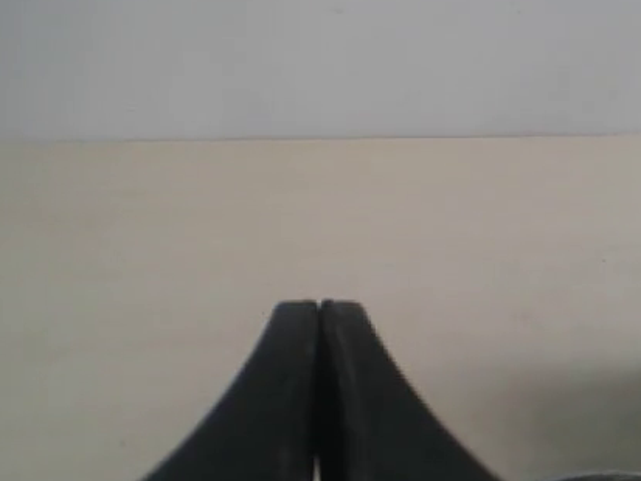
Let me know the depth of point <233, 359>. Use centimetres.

43.8 cm

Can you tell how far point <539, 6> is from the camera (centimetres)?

67.2 cm

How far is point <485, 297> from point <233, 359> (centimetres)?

17.2 cm

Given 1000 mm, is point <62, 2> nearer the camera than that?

Yes

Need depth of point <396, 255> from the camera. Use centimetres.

53.9 cm

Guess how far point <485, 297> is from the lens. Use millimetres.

505 mm

